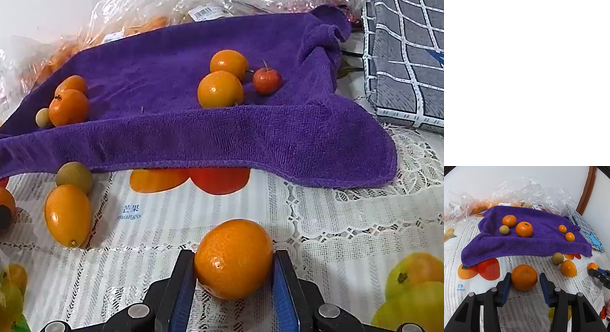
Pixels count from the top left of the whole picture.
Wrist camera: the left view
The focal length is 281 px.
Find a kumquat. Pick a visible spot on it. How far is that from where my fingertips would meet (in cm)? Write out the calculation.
Where the fingertips would meet: pixel (235, 263), depth ~ 12.9 cm
Kumquat: pixel (234, 258), depth ~ 9.9 cm
Ahead = object depth - fingertip depth = 9.9 - 12.9 = -3.0 cm
Right of the fingertips ~ -0.1 cm
Down from the fingertips ~ -1.0 cm
Straight-line distance = sqrt(ahead**2 + right**2 + down**2) = sqrt((-3.0)**2 + (-0.1)**2 + (-1.0)**2) = 3.2 cm
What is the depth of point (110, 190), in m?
0.183
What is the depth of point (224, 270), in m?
0.098
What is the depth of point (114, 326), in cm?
6.4
